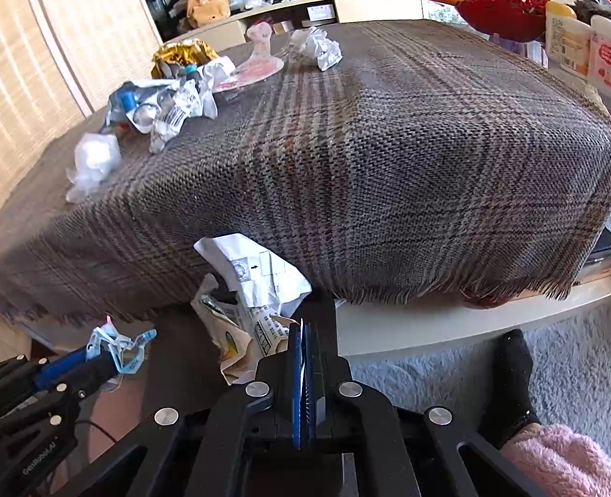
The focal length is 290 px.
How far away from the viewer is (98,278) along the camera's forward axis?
21.5 cm

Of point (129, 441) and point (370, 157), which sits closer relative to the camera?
point (129, 441)

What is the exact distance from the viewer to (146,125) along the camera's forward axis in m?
0.20

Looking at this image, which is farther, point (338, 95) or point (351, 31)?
point (351, 31)

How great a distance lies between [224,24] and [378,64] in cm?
148.9

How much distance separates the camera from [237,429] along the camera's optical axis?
5.9 centimetres

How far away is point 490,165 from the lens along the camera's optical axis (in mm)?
132

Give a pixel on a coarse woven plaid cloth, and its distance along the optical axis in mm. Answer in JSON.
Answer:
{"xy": [393, 150], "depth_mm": 131}

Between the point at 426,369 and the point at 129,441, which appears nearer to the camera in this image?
the point at 129,441

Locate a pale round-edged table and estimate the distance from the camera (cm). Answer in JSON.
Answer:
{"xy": [440, 324], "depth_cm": 38.5}

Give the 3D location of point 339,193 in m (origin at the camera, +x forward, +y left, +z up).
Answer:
(0.149, -0.018, 0.028)

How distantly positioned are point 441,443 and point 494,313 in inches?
16.28

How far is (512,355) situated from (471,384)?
8.1 centimetres

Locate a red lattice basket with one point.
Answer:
(505,0)

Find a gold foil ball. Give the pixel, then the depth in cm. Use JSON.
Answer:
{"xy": [179, 54], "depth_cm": 21.7}

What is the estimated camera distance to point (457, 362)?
0.39 metres

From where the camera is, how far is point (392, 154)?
5.21 inches

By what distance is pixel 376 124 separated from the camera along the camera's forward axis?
0.13 metres

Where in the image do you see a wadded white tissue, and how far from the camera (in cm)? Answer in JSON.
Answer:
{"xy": [95, 158], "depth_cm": 15.9}

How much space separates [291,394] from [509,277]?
0.23 meters

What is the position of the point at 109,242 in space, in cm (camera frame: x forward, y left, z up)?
(17.5, 14.2, 0.6)

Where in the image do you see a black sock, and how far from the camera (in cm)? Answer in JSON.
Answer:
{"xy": [510, 376], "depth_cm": 31.7}

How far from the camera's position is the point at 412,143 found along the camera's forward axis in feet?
0.42
